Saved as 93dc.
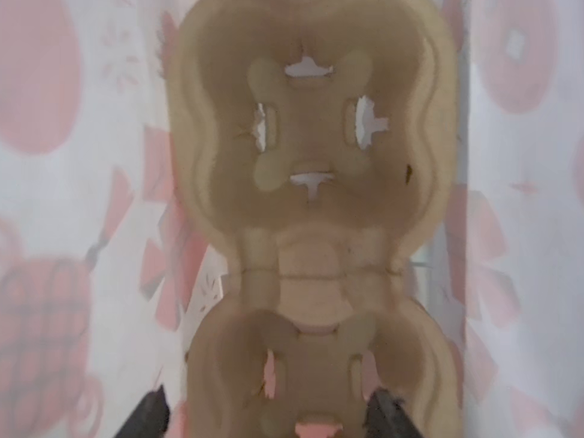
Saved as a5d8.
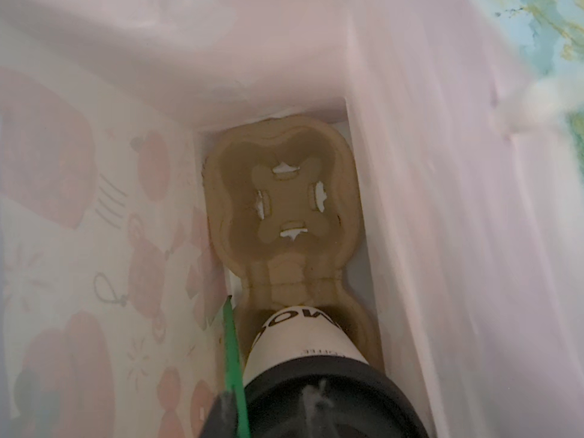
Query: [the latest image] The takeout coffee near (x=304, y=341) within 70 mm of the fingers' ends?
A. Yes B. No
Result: B
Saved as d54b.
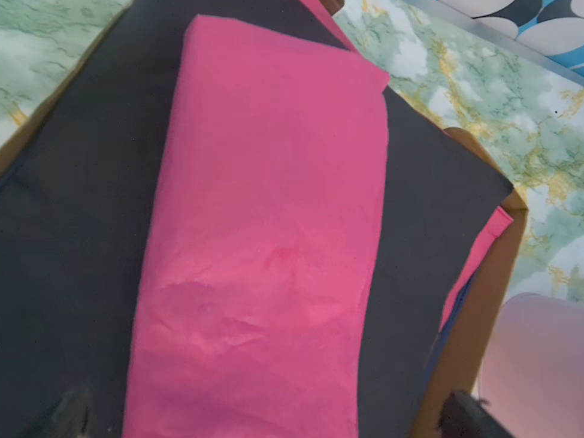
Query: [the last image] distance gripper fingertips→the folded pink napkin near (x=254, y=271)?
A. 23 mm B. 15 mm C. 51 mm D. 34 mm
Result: C
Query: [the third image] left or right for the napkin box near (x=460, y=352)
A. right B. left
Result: A
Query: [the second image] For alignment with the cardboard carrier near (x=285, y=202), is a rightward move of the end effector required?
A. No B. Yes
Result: B
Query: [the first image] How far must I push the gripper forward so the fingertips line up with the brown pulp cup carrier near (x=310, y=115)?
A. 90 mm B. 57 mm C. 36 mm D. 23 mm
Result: B
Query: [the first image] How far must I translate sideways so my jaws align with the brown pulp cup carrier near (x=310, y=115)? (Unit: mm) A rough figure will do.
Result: 16 mm right.
